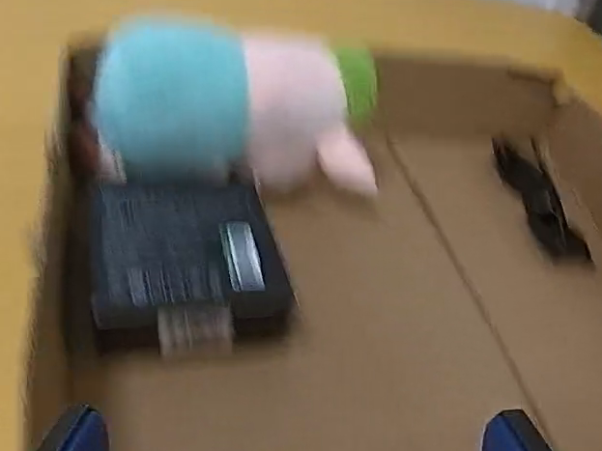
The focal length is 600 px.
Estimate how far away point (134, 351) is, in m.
0.295
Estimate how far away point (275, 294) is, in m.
0.289
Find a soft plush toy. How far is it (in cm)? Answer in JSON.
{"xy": [185, 98], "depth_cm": 33.2}
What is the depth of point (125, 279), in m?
0.275
